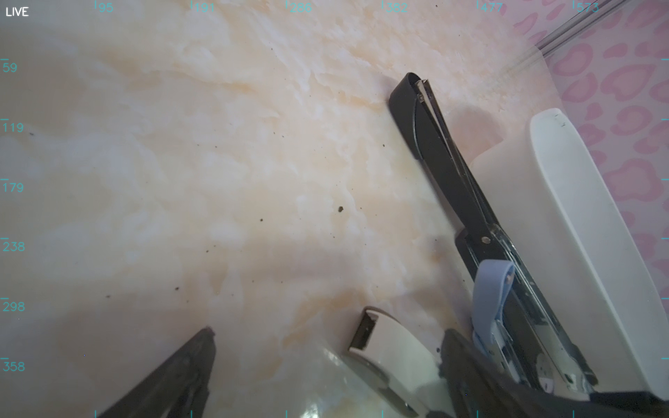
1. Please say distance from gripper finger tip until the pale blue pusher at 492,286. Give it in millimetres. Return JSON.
{"estimate_mm": 126}
